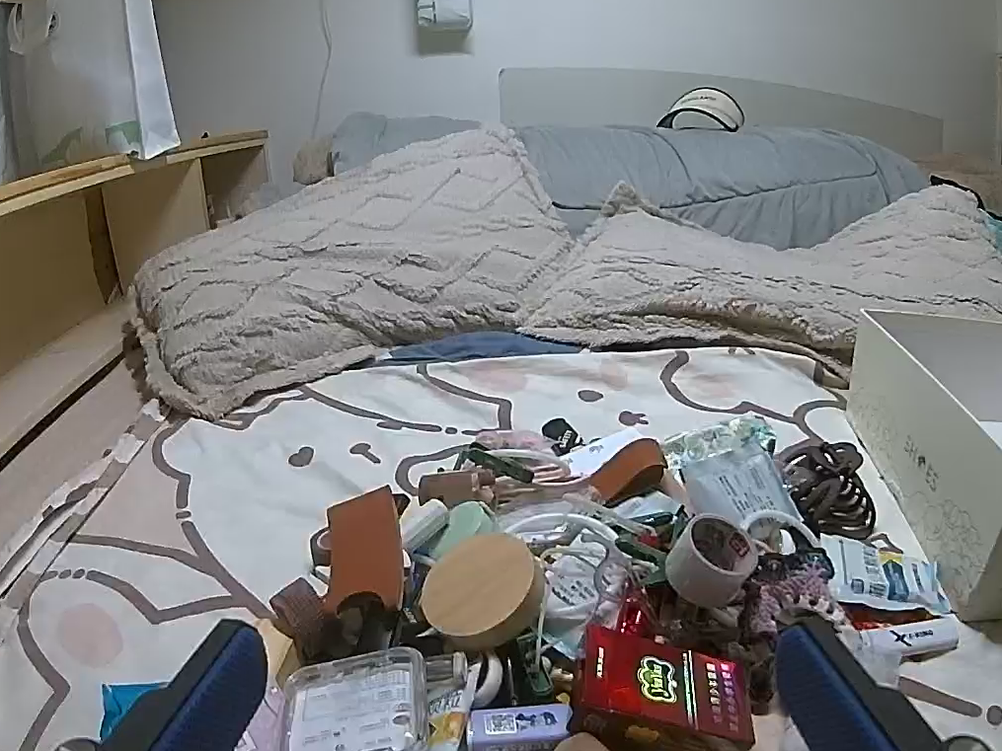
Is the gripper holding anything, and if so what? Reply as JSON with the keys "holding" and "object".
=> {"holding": false, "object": null}
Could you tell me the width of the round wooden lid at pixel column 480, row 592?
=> 6.8 centimeters
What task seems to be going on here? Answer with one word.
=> Sorting
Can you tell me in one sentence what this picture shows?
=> A pile of small household items lies on a bed with a cartoon-patterned sheet, with rumpled blankets behind it and an open box to the right.
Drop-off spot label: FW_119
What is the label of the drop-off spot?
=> FW_119
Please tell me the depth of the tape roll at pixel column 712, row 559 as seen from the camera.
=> 31.6 centimeters
